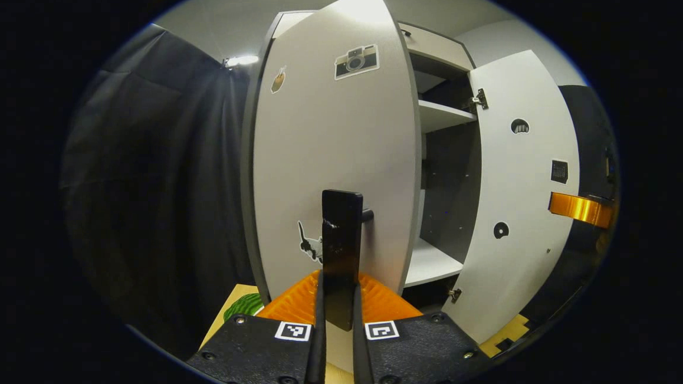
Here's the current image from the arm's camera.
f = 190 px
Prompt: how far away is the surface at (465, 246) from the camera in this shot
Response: Around 16.4 in

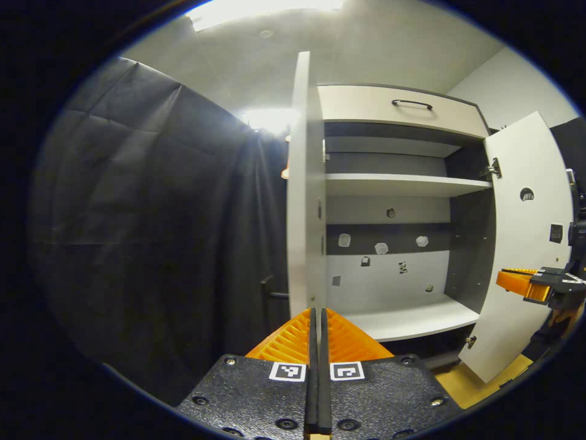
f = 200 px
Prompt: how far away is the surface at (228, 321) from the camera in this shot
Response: Around 31.5 in

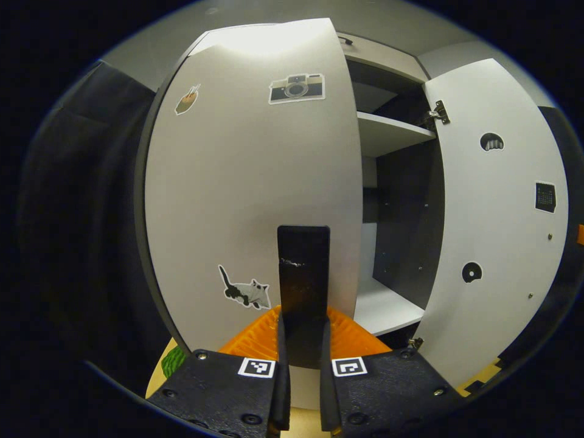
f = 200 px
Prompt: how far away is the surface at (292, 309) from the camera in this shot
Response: Around 4.6 in

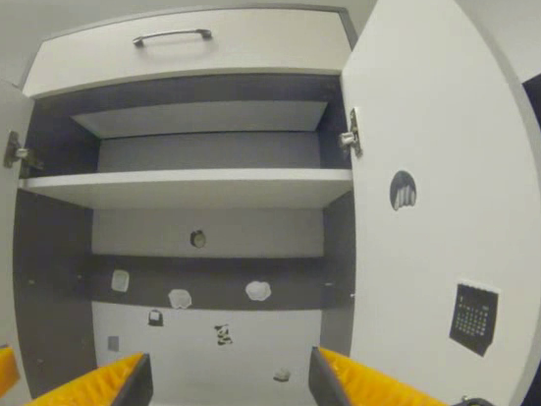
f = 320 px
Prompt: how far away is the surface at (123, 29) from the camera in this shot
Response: Around 15.7 in

